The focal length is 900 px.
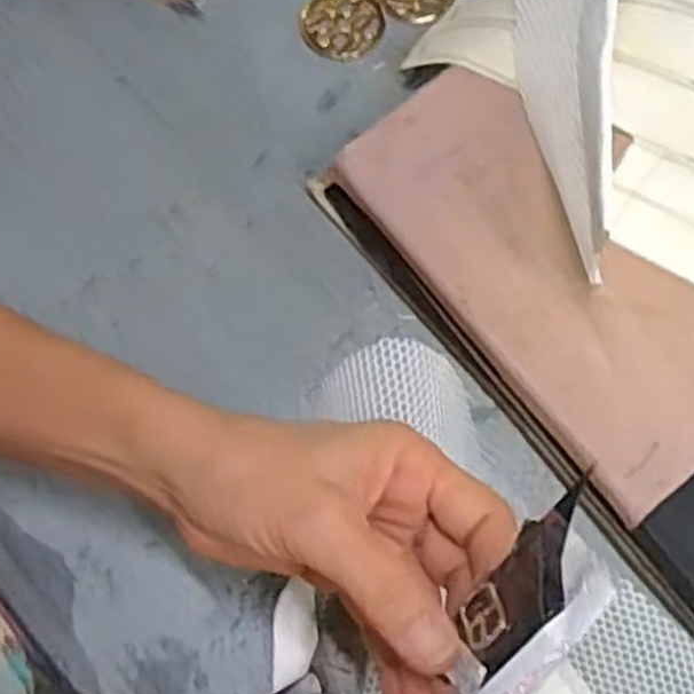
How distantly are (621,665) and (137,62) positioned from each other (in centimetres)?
39.5

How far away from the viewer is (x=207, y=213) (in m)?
0.476

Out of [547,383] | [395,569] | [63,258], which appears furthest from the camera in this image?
[63,258]

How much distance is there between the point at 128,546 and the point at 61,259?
6.06 inches

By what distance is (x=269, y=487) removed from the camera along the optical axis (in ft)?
0.996

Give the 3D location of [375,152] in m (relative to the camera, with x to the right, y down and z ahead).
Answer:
(0.014, -0.093, 0.436)

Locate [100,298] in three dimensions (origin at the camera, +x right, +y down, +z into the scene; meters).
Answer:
(-0.125, -0.025, 0.463)

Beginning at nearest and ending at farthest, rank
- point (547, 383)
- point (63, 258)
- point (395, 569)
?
point (395, 569), point (547, 383), point (63, 258)

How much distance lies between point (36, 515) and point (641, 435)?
0.281 metres

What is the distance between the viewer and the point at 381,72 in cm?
49.7

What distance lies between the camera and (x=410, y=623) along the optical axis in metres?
0.284

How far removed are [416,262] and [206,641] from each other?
0.199 metres

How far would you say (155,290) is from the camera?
46.3 centimetres

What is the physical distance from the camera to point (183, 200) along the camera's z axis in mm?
479

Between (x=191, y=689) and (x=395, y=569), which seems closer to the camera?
(x=395, y=569)

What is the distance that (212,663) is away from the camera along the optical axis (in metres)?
0.402

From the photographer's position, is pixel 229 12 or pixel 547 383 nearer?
pixel 547 383

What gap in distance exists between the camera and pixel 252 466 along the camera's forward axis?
0.310m

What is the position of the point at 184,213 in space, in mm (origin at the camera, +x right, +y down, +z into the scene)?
(-85, -70, 477)

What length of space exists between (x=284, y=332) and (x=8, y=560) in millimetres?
166

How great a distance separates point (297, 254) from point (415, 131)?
86 millimetres

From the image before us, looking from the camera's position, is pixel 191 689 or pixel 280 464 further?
pixel 191 689

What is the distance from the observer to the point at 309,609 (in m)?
0.399
